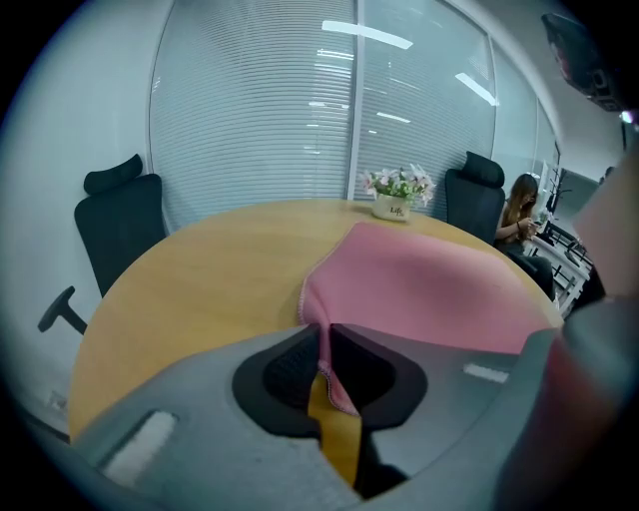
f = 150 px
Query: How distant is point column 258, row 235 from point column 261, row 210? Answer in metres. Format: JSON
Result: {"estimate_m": 0.241}
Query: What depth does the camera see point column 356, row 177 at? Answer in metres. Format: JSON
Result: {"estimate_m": 0.711}
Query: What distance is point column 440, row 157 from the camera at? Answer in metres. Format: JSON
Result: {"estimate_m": 0.664}
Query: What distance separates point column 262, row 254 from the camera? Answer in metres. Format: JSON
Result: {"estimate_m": 0.263}
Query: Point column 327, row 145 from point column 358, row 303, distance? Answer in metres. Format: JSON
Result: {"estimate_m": 0.746}
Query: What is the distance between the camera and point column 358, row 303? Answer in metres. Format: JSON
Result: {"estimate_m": 0.161}
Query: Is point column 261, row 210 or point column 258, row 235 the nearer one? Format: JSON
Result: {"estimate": "point column 258, row 235"}
